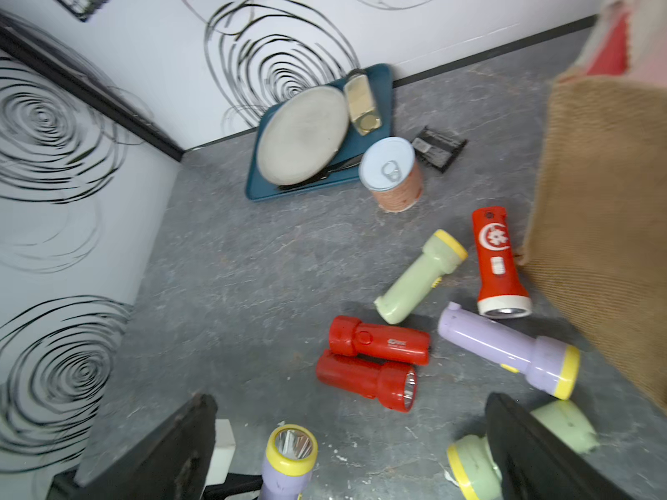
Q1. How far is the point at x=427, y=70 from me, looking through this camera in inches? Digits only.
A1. 19.0

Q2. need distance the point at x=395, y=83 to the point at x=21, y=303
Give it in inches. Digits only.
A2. 32.0

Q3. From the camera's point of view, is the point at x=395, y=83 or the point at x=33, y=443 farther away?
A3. point at x=33, y=443

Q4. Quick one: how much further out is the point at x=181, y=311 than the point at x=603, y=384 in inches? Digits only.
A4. 13.3

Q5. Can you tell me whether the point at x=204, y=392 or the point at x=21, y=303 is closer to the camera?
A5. point at x=204, y=392

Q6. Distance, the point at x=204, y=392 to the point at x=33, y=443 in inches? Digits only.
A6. 16.0

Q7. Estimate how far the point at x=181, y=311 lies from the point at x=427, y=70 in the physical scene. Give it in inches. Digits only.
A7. 24.8

